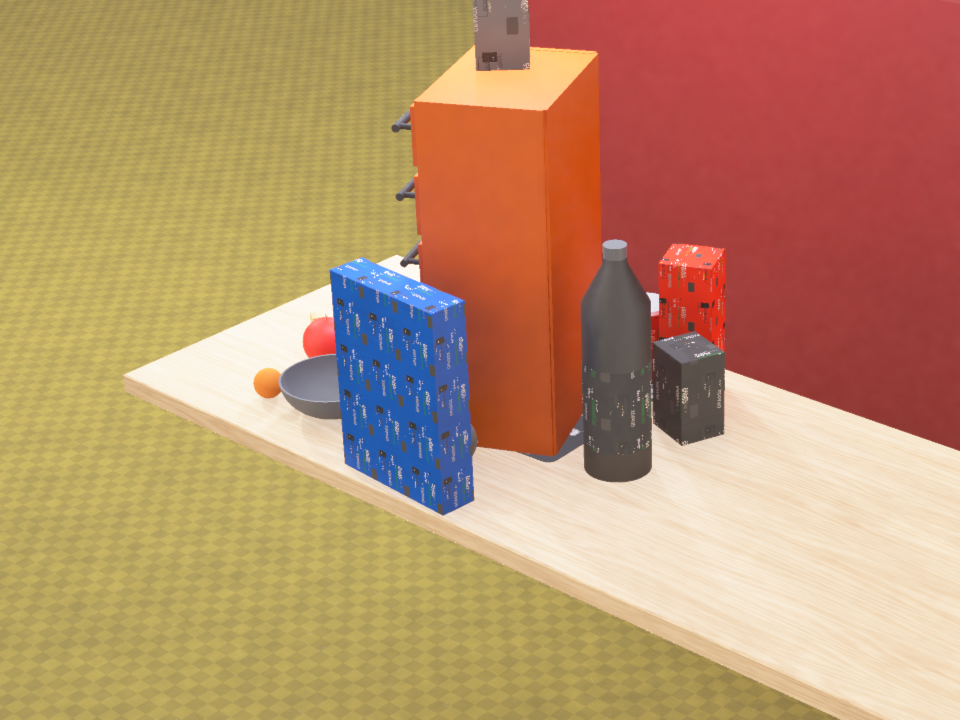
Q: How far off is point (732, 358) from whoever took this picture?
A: around 3.43 m
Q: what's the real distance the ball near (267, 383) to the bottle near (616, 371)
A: around 0.55 m
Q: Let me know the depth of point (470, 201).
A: around 2.66 m
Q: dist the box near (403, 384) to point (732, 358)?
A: around 0.95 m
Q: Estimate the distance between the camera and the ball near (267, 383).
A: around 2.94 m
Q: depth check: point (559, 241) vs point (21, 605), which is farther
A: point (21, 605)
